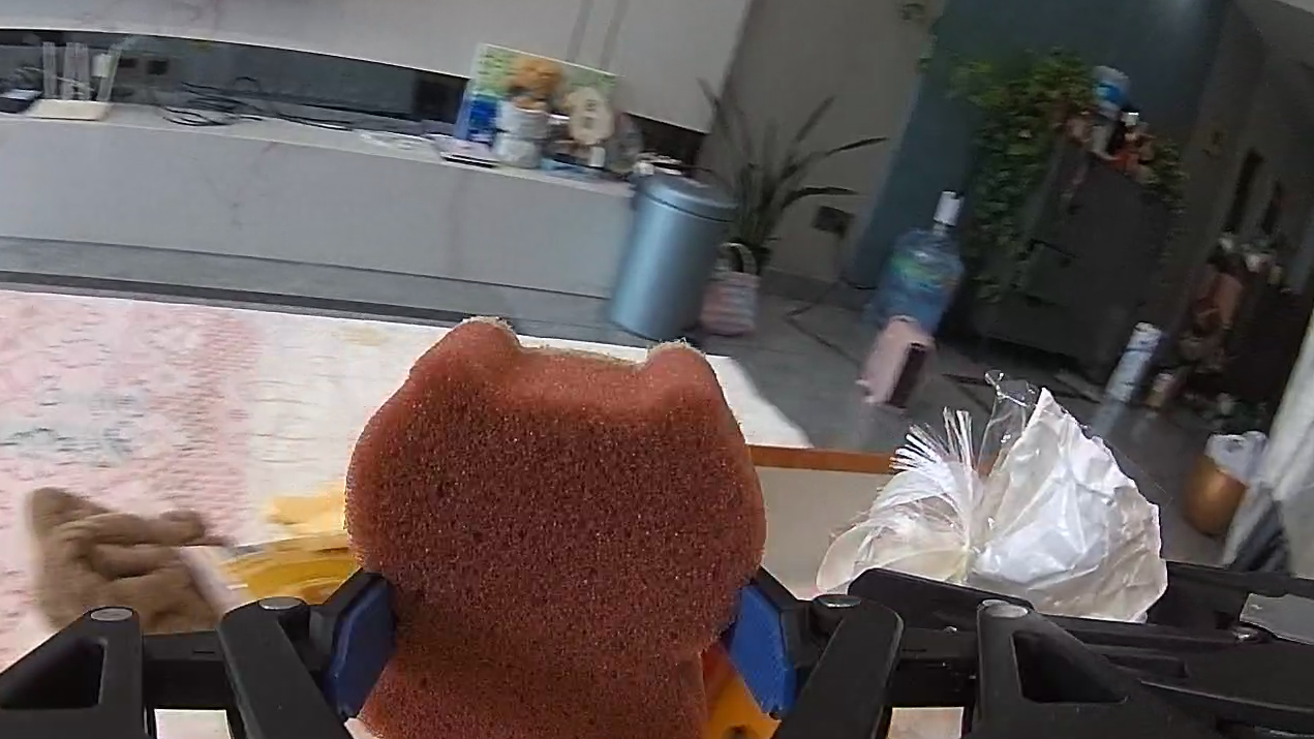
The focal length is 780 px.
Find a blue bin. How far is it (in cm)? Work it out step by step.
Pixel: (679, 219)
Endpoints: (628, 244), (711, 273)
Size in pixels = √((711 - 628)² + (273 - 244)²) = 88 px
Real size ≈ 22.3 cm
Distance from the camera = focal length × real size / size in pixels = 780 × 22.3 / 88 = 197.7 cm
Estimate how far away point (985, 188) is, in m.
2.549
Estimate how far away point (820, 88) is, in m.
2.263
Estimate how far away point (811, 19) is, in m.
2.136
